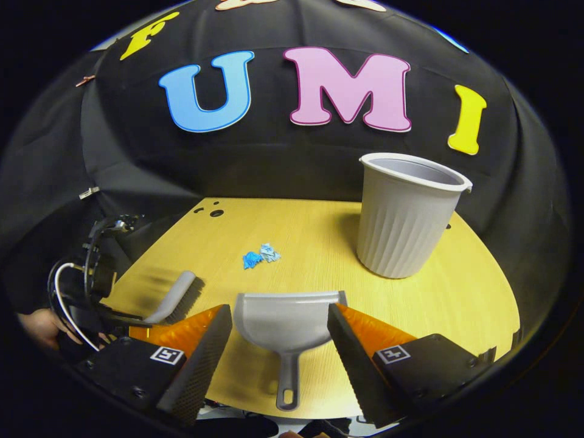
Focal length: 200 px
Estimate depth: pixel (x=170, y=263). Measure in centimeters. 43.3
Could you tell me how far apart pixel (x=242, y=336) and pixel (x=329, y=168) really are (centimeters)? 55.3
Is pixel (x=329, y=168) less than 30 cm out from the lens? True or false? false
